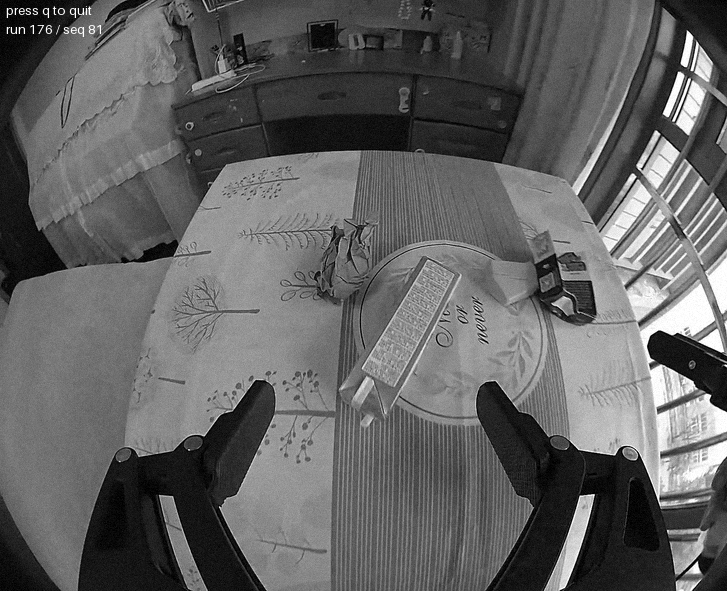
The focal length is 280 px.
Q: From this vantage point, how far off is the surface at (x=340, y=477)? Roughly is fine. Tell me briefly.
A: Roughly 198 mm.
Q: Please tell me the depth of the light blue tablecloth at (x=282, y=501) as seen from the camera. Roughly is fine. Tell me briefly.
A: Maybe 185 mm.
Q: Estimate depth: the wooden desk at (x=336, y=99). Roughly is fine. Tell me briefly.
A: 654 mm from the camera.
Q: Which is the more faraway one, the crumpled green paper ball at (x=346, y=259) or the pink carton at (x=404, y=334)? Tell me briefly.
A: The more distant is the crumpled green paper ball.
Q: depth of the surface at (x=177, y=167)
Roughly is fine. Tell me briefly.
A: I'd say 812 mm.
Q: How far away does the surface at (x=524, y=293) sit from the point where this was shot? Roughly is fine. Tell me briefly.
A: 260 mm.
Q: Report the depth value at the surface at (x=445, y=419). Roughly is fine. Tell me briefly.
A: 222 mm or so.
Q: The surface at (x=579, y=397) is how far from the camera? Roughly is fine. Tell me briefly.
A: Its depth is about 225 mm.
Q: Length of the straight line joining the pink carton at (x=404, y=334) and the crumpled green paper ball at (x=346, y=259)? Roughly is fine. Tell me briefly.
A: The distance is about 94 mm.
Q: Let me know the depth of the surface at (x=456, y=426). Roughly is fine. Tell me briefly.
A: It's about 218 mm away.
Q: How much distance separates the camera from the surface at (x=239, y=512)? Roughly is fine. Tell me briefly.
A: About 176 mm from the camera.
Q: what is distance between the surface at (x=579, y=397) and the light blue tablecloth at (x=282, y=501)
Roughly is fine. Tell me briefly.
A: The distance is about 301 mm.
